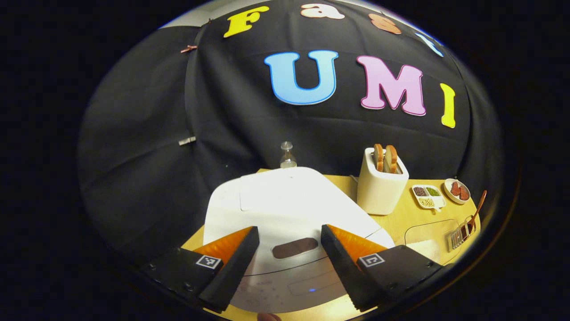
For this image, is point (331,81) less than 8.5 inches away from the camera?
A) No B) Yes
A) No
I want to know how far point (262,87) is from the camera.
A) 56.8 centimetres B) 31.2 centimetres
A) 56.8 centimetres
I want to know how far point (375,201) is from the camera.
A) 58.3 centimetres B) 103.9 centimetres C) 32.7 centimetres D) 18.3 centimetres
C) 32.7 centimetres
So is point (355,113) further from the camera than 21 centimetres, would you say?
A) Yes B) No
A) Yes
